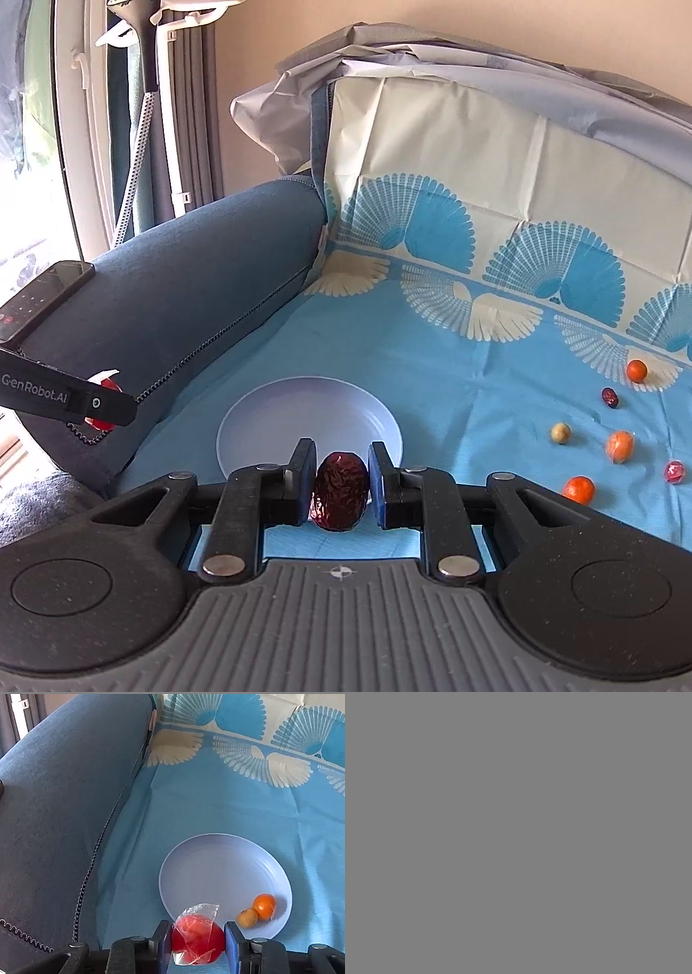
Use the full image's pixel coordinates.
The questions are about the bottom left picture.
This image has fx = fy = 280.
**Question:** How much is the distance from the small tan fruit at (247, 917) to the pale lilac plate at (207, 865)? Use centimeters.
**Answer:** Somewhere around 10.9 cm.

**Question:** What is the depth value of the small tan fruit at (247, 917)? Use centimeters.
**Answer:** The depth is 34.5 cm.

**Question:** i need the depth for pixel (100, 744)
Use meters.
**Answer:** Maybe 0.418 m.

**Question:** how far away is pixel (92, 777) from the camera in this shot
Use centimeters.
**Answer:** Its depth is about 37.8 cm.

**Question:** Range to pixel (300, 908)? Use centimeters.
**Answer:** 38.5 cm.

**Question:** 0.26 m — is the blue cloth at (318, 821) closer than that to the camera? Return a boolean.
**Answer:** False

